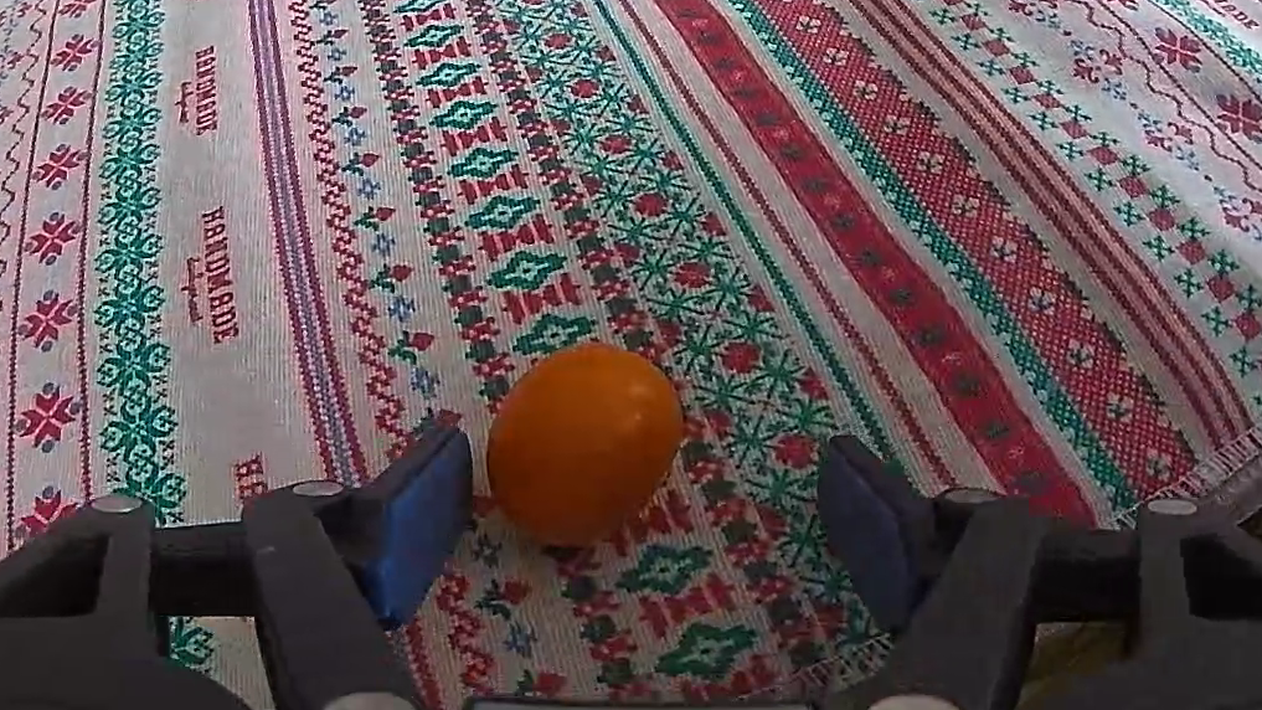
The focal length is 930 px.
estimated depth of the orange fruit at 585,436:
14.4 cm
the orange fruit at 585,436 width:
2.9 cm
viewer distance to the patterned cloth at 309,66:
24.5 cm
